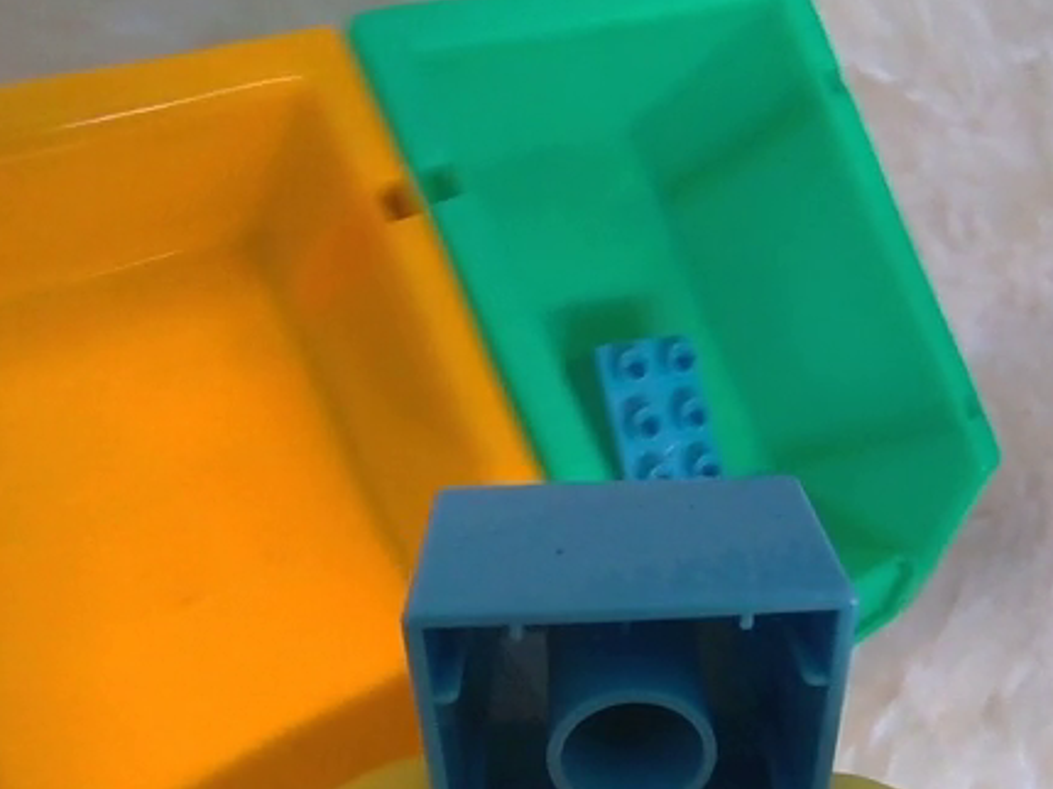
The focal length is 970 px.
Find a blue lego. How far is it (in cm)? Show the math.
Position in the image: (630, 650)
Endpoints: (429, 765), (831, 765)
Apparent span = 831 - 429 = 402 px
Physical span ≈ 2.9 cm
Depth = focal length · physical span / apparent span = 970 · 2.9 / 402 = 7.0 cm
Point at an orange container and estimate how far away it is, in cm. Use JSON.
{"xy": [179, 381], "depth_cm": 22.6}
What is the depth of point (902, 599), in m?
0.277
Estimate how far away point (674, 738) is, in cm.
7.8
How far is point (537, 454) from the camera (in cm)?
18.6
